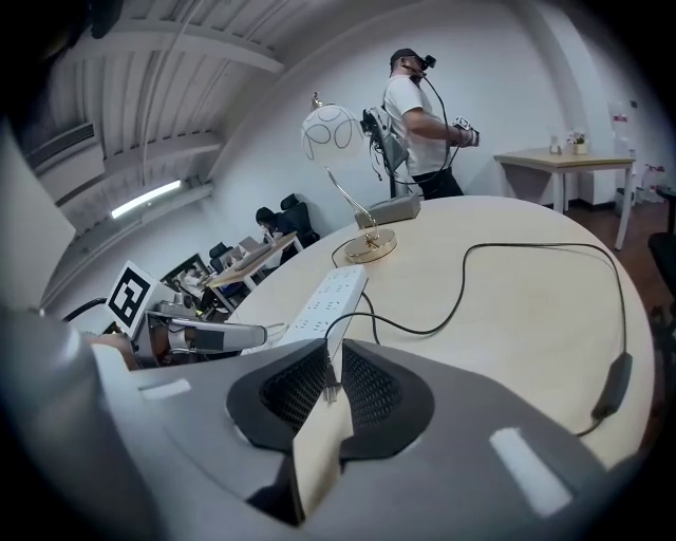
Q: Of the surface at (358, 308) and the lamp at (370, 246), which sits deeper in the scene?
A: lamp at (370, 246)
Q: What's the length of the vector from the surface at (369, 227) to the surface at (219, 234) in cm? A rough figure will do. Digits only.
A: 407
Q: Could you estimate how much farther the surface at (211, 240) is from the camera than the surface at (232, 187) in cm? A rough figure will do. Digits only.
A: 76
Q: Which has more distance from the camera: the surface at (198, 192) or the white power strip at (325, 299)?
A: surface at (198, 192)
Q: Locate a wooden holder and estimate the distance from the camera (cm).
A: no wooden holder in this image
